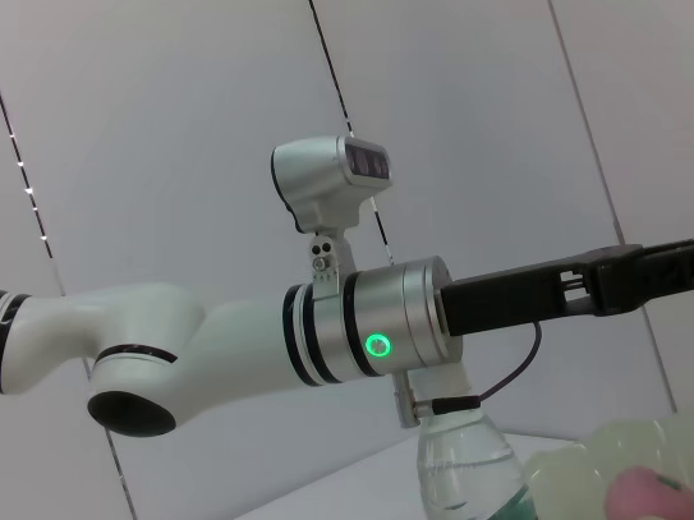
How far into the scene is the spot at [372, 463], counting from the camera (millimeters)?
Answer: 987 mm
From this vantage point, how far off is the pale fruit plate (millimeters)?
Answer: 606 mm
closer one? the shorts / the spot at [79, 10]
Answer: no shorts in view
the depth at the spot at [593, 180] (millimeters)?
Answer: 695 mm
